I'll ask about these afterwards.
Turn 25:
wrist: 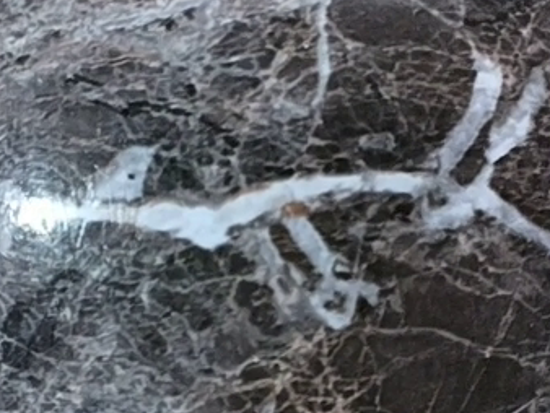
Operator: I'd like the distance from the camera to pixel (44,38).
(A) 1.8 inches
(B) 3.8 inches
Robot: B
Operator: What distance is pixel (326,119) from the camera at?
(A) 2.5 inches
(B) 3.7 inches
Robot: B
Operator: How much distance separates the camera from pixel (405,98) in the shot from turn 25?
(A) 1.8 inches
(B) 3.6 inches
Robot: B
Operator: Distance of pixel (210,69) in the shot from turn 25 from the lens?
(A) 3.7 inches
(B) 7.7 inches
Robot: A
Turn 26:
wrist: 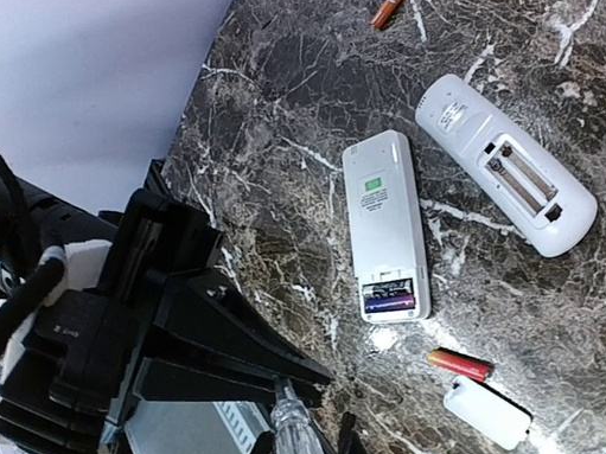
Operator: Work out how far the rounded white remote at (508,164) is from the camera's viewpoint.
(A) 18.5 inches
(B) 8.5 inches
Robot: B
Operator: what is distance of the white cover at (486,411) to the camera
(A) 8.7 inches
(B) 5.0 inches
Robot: A
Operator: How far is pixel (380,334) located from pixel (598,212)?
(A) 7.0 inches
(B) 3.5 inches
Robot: A
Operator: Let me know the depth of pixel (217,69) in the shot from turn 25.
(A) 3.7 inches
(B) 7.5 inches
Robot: A
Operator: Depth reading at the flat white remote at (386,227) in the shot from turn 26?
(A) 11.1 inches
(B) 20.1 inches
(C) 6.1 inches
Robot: A
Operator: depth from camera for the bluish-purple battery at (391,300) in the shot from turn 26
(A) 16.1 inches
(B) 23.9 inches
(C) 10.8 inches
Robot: C
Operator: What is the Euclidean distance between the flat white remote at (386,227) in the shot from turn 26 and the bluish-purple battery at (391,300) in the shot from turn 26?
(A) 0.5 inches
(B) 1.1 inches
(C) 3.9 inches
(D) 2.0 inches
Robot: D
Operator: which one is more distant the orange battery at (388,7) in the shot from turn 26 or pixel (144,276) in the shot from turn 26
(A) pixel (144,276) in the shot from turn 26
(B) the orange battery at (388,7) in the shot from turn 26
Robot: B
